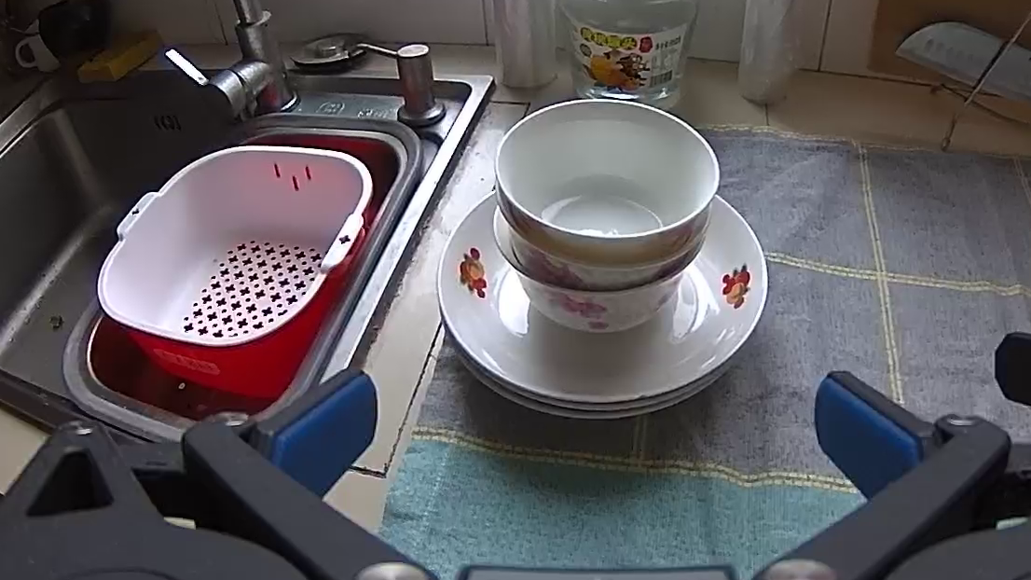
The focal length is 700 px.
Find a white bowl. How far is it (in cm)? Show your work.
Pixel: (596, 181)
Opposite edges: (497, 183), (718, 183)
Size in the image = 718 - 497 = 221 px
True size ≈ 10.7 cm
Depth = focal length × true size / size in the image = 700 × 10.7 / 221 = 33.9 cm
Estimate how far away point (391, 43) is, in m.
0.696
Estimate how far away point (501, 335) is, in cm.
36.8
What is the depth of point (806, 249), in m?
0.453
